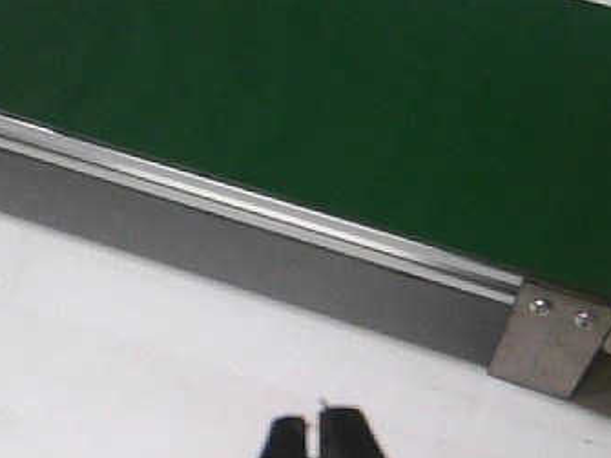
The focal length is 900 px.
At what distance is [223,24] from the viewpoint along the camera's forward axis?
379mm

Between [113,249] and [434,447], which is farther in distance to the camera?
[113,249]

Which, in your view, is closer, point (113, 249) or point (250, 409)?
point (250, 409)

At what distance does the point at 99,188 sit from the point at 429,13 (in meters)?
0.168

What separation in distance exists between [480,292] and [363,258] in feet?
0.144

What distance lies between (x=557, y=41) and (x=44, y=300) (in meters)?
0.242

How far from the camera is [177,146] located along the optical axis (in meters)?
0.339

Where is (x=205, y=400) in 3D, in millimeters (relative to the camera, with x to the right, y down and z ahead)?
(-40, 68, 355)

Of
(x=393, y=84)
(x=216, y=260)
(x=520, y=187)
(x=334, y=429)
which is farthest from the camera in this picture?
(x=216, y=260)

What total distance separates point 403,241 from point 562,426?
0.104 metres

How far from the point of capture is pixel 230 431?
348 mm

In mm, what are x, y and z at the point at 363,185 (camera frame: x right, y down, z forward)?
(22, -16, 332)

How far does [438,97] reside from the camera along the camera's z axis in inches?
14.13

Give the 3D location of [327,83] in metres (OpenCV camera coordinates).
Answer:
(0.009, -0.059, 0.361)

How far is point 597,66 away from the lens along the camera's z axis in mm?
371

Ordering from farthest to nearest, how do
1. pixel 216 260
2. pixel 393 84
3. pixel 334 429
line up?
1. pixel 216 260
2. pixel 393 84
3. pixel 334 429

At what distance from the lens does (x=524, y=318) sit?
1.064 ft

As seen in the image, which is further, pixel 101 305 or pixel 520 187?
pixel 101 305

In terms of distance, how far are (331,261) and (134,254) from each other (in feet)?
0.284

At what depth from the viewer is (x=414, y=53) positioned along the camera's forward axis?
14.67 inches

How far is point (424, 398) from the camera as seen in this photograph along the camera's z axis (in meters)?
0.359

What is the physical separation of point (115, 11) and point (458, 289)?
185 mm

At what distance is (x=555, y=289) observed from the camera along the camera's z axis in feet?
1.020
